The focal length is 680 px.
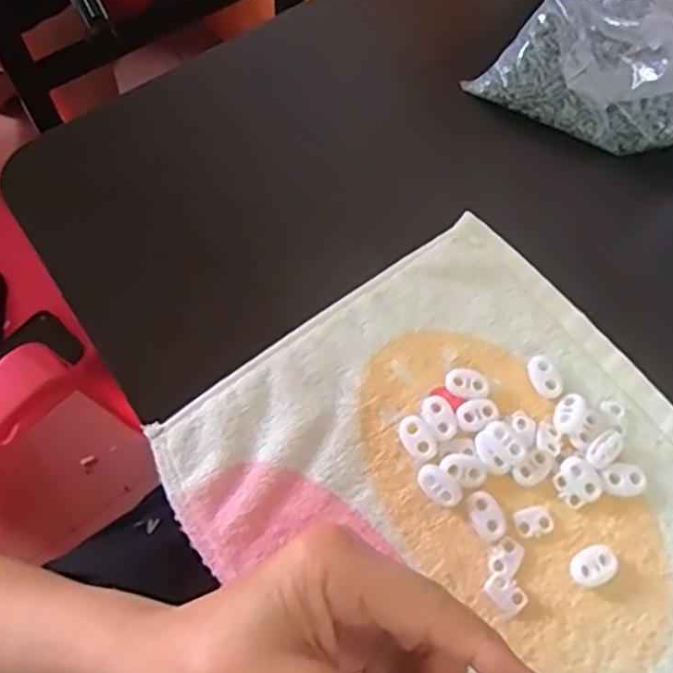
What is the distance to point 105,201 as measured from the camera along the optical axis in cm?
44.4

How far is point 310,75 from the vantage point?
0.470 meters

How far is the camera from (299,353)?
36.3 centimetres

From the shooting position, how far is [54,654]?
280 millimetres

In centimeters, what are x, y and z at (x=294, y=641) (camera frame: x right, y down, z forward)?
(-1.5, 10.0, 24.3)

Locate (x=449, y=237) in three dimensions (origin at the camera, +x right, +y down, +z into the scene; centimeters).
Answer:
(6.5, -5.9, 39.2)

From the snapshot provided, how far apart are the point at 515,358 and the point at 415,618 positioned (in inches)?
6.55

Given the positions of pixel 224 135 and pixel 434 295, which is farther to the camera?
pixel 224 135

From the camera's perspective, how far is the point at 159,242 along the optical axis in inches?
19.68

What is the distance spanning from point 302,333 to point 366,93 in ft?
0.772

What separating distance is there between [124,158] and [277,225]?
0.151 m

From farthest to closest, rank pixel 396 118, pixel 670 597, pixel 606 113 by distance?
1. pixel 396 118
2. pixel 606 113
3. pixel 670 597

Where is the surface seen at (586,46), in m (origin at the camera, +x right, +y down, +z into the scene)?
(0.141, -0.164, 0.368)

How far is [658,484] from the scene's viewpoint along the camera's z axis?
35.3 cm

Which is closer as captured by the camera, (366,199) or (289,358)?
(289,358)

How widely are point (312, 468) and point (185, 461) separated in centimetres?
6.2

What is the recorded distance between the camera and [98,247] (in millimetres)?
468

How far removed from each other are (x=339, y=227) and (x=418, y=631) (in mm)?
379

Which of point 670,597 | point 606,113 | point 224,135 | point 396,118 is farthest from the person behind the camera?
point 396,118

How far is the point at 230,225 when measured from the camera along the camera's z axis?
1.722ft

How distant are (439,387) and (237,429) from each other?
10.6cm

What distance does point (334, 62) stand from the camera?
47.5 centimetres

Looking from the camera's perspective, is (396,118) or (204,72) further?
(396,118)
